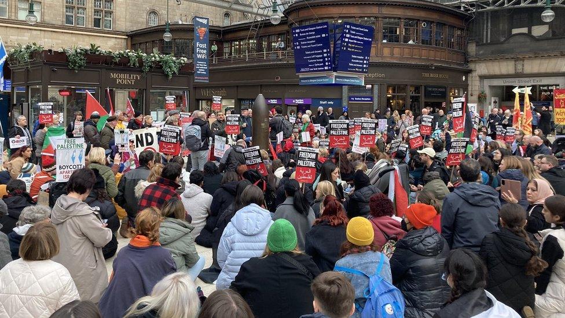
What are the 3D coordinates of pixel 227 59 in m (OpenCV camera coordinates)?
(-4.03, -7.25, 36.22)

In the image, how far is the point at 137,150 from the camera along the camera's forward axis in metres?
11.0

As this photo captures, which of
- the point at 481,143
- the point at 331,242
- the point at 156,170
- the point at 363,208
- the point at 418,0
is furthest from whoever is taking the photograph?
the point at 418,0

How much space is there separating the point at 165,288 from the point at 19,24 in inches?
1558

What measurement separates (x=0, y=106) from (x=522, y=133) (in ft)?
63.4

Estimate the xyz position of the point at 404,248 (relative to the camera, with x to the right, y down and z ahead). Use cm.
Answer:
(105, 78, 430)

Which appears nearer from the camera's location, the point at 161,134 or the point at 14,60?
the point at 161,134

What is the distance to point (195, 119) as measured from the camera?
12.3m

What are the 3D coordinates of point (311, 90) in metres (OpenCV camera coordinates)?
(1.75, -4.20, 30.30)

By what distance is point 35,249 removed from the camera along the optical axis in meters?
3.67

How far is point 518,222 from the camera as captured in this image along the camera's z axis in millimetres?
4391

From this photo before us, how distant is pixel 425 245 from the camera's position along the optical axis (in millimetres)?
4262

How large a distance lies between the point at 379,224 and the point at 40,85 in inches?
652

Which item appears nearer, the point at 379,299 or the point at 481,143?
the point at 379,299

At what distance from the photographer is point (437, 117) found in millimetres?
21297

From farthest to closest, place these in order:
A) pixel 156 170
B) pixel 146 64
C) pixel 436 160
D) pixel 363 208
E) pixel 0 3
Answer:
pixel 0 3, pixel 146 64, pixel 436 160, pixel 156 170, pixel 363 208

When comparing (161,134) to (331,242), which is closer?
(331,242)

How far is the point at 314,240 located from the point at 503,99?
106ft

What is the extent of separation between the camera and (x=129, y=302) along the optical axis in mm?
4008

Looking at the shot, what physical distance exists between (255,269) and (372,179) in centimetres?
490

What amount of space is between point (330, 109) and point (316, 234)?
17.7 m

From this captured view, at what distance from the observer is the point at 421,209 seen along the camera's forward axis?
14.5ft

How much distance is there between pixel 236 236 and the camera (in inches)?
191
